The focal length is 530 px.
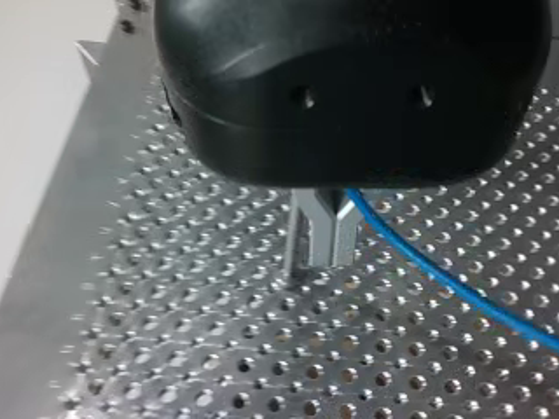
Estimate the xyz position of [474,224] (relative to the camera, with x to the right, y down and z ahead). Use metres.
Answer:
(0.134, 0.010, 0.363)

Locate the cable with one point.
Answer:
(479, 302)

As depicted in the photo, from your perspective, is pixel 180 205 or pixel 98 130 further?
pixel 98 130

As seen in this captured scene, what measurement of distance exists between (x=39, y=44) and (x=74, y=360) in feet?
1.01

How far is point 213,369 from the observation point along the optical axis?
0.30m

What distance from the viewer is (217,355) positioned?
0.31m

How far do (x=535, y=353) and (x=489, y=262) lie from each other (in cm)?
6.3

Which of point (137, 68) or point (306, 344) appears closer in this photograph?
point (306, 344)

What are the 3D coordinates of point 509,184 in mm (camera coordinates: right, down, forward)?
(167, -18, 383)

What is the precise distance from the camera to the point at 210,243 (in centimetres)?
34.8

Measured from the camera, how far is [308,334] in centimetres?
31.7

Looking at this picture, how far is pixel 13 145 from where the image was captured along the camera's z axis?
15.83 inches

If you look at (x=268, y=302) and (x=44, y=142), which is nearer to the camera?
(x=268, y=302)

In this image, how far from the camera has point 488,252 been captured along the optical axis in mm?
349

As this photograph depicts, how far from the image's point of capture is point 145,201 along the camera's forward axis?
36.5 centimetres

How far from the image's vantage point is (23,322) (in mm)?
317

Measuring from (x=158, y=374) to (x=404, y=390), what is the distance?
0.14 metres

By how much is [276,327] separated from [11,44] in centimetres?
35.4
